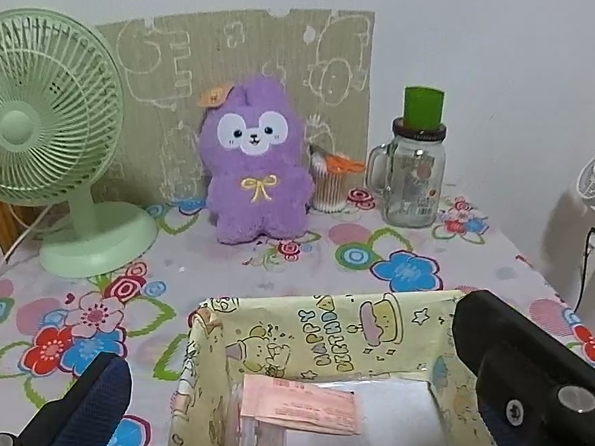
Measured from the camera, the yellow cartoon-print fabric box is 30 cm away.
Comparing the green desk fan and the purple plush toy, the smaller distance from the camera belongs to the green desk fan.
To grasp the purple plush toy, the gripper must open about 12 cm.
The vector from the yellow cartoon-print fabric box at pixel 336,337 to the green desk fan at pixel 30,92 has a length of 34 cm.
